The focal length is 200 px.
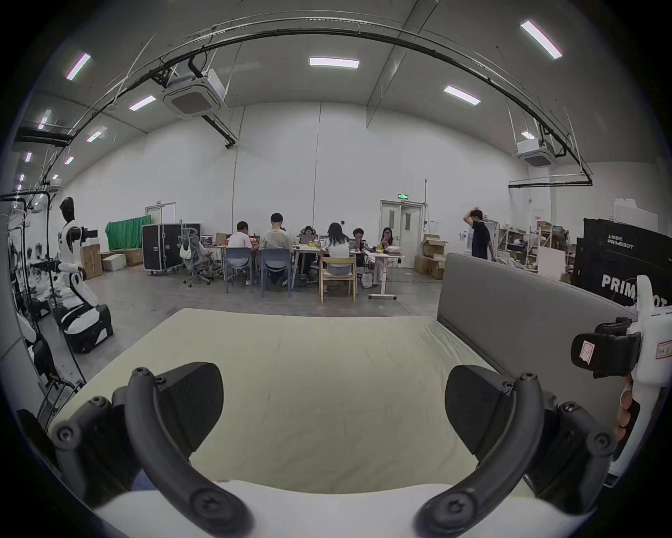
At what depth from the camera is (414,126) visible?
5502mm

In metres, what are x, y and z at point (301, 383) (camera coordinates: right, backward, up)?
(-0.143, -0.728, -0.465)

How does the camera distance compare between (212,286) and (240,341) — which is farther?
(212,286)

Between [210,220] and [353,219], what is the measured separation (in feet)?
15.120

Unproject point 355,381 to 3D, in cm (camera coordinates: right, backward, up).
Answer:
(8.2, -75.7, -47.2)

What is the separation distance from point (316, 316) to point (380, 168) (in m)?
5.276

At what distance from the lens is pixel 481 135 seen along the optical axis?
5370mm

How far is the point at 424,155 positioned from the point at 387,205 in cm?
241.7

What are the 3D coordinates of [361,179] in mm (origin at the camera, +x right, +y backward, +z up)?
(768, -5776, 2838)

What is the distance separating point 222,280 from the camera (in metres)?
3.881

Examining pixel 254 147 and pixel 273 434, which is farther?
pixel 254 147

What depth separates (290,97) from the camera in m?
4.719

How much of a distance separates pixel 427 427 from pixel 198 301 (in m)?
3.326

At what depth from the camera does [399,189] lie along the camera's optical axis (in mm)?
5960

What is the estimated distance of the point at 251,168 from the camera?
533.3 centimetres

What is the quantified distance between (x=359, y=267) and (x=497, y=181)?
767.3cm

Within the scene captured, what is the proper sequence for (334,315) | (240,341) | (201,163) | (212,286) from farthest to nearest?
(201,163) > (212,286) > (334,315) > (240,341)

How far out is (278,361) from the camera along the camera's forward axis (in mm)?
859

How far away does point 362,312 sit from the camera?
9.083 feet

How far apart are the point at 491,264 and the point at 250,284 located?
11.847 feet

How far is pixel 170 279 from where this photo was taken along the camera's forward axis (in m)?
3.638

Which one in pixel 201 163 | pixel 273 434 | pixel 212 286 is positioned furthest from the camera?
pixel 201 163

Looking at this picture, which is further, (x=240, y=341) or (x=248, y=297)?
(x=248, y=297)
